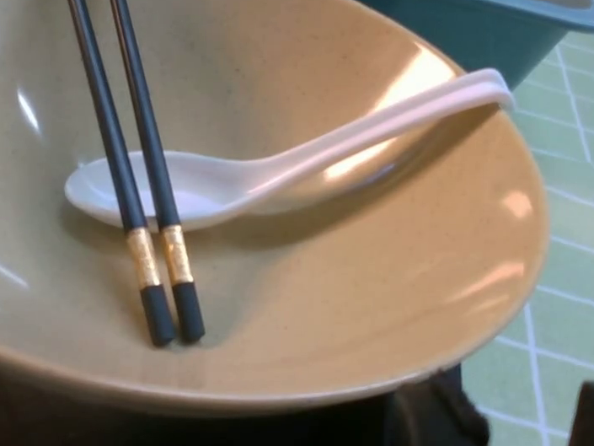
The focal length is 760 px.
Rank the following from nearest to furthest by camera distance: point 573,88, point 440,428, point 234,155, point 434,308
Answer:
point 440,428
point 434,308
point 234,155
point 573,88

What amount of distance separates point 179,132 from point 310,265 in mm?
77

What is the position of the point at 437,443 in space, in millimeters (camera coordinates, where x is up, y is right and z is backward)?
(-27, 17, -94)

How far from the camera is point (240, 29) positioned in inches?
11.84

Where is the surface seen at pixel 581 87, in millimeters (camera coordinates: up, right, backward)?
(87, 181, -511)

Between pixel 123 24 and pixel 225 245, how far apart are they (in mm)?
88

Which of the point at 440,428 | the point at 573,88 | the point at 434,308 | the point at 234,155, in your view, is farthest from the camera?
the point at 573,88

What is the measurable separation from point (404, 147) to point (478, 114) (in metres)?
0.028

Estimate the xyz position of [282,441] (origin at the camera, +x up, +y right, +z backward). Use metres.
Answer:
(-0.070, -0.005, -0.244)

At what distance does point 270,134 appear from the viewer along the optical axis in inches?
11.90

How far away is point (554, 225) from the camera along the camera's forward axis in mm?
384

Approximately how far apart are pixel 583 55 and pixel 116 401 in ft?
1.630

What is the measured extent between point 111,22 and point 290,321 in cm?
13.3

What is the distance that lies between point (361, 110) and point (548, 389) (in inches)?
5.05

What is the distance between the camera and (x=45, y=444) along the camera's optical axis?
22.0 cm

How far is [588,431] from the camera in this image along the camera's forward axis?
0.369ft

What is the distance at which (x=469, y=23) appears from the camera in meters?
0.349

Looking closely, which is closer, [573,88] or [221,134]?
[221,134]

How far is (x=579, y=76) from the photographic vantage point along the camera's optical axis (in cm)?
52.5

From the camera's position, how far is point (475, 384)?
0.294 metres

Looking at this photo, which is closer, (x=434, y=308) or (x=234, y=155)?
(x=434, y=308)

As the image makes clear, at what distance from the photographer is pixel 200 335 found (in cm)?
23.7

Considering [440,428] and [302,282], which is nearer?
[440,428]
